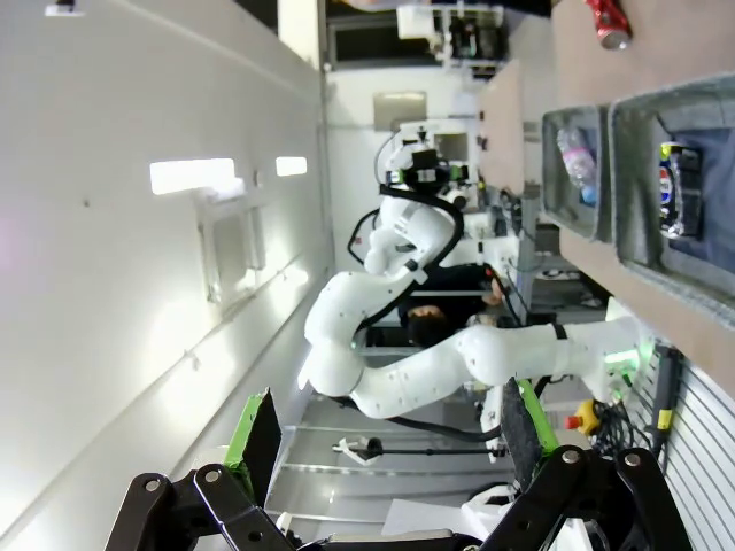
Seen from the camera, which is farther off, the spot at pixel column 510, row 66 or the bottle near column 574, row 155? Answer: spot at pixel column 510, row 66
